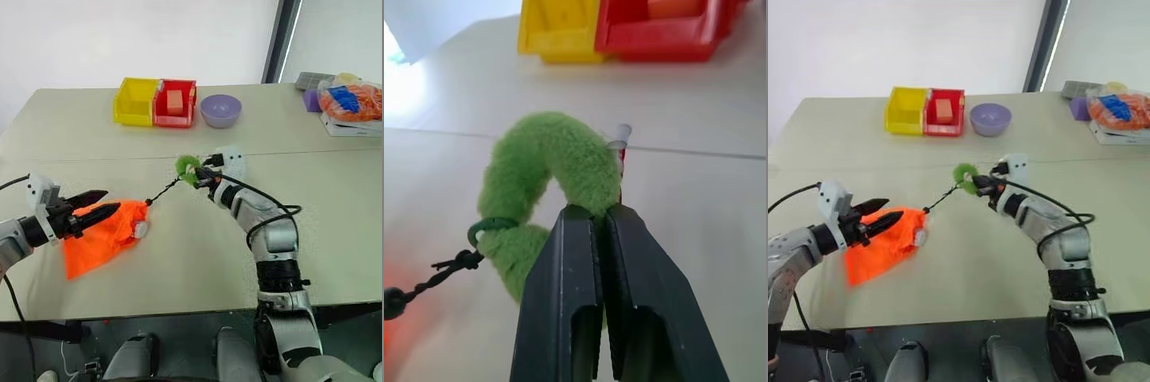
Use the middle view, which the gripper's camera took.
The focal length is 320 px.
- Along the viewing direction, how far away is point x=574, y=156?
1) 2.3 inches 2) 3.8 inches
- 2
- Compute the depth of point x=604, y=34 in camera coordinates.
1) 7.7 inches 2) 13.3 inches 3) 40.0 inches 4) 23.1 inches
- 2
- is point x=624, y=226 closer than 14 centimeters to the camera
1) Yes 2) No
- 1
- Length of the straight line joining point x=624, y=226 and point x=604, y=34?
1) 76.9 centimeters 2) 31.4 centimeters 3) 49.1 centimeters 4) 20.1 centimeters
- 2
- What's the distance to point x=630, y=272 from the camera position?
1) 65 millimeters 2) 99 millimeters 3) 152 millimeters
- 1
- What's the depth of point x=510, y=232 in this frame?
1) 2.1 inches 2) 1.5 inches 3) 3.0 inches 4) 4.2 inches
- 4
